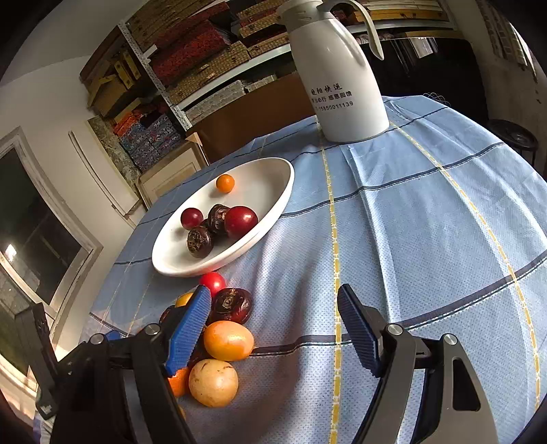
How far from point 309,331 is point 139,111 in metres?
1.76

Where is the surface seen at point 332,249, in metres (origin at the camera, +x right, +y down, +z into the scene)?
(0.054, 0.015, 0.196)

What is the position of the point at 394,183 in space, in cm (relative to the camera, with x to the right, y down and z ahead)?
(14.1, -5.9, 21.7)

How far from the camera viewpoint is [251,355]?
0.15 metres

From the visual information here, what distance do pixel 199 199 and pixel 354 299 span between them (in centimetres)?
37.1

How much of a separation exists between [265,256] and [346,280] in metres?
0.09

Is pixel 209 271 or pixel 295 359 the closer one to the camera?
pixel 295 359

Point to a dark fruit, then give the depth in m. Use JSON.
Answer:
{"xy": [232, 305], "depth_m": 0.180}

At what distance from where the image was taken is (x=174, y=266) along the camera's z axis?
268 millimetres

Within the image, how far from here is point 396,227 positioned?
6.98 inches

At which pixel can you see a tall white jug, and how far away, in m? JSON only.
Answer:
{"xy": [342, 79], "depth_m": 0.260}

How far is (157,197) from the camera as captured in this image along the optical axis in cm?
132.9

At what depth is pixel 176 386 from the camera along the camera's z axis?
13.0 cm

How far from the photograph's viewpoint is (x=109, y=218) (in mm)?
1117

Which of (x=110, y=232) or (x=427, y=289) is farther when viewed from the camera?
(x=110, y=232)

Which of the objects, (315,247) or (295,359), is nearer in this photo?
(295,359)

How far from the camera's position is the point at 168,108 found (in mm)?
1090

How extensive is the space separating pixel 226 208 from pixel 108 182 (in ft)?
4.75

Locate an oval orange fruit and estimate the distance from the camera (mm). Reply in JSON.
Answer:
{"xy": [228, 341], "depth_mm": 139}

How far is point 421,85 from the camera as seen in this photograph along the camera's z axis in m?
0.73

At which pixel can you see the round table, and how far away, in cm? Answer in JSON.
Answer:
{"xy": [427, 222], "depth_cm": 16.1}

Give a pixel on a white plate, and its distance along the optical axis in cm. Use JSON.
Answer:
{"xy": [263, 178], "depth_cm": 35.5}

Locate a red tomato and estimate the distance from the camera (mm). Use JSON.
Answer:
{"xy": [213, 282], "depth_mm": 208}
